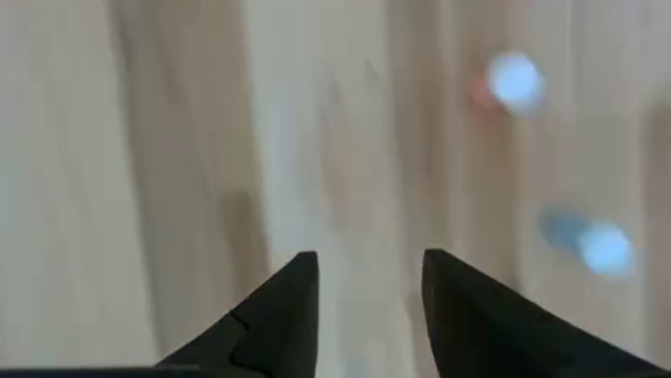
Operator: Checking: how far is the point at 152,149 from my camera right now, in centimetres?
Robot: 33.1 centimetres
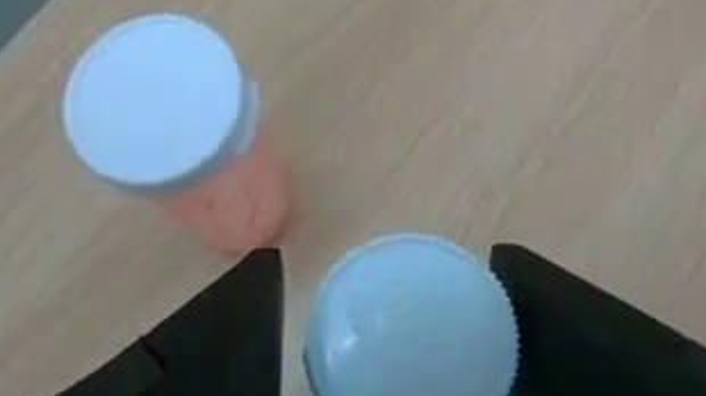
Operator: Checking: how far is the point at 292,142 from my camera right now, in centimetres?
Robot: 16.3 centimetres
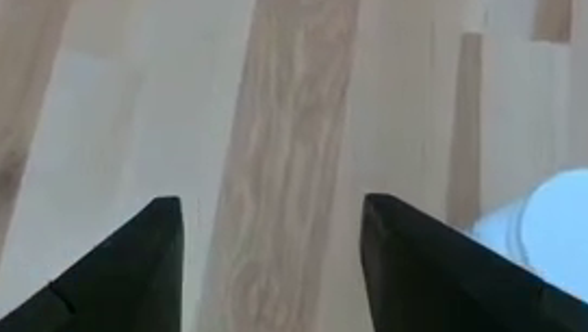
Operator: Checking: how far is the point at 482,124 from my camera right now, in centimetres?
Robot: 29.8 centimetres
